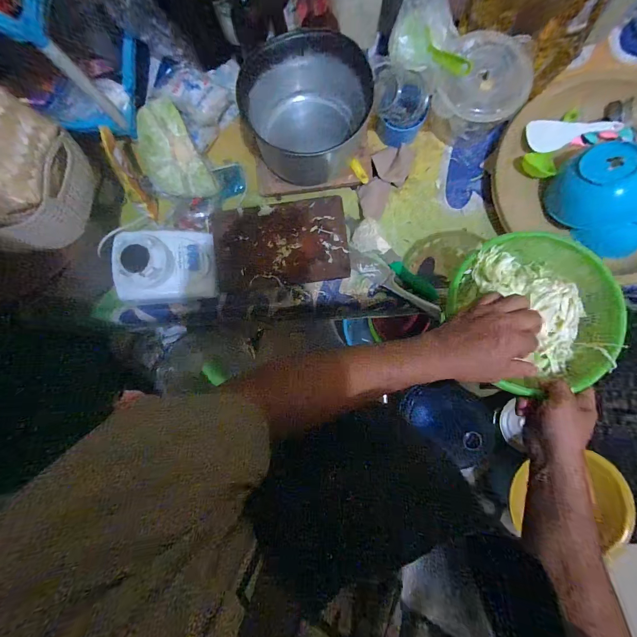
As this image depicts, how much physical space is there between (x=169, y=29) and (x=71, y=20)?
180mm

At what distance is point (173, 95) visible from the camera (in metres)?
0.609

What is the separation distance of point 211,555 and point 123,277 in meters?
0.509

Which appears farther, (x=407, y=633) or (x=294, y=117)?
(x=294, y=117)

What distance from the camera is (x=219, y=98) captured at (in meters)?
0.676

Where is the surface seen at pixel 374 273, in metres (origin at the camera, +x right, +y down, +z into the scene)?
(0.120, -0.096, 0.650)

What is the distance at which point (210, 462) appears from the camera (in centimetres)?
29.3

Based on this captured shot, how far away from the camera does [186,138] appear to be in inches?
22.56

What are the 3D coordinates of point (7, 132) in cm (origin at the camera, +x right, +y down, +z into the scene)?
(-39.9, -23.9, 39.4)

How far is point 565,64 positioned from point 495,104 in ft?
0.368

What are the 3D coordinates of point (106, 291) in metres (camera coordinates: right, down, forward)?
(-0.453, -0.057, 0.655)

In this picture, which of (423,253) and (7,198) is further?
(423,253)

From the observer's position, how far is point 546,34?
0.523m

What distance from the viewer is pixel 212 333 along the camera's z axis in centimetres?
69.3

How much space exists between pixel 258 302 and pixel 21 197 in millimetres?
399

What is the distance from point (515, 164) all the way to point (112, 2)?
857 millimetres

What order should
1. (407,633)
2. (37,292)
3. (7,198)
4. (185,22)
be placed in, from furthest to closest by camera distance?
(185,22), (37,292), (7,198), (407,633)

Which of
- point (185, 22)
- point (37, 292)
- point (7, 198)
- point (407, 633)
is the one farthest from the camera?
point (185, 22)

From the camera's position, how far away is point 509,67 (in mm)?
562

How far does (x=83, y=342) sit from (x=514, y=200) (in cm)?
94.8

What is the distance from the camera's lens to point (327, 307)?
0.674 meters

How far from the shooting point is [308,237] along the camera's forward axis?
628 millimetres

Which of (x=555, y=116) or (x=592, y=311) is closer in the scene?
(x=592, y=311)
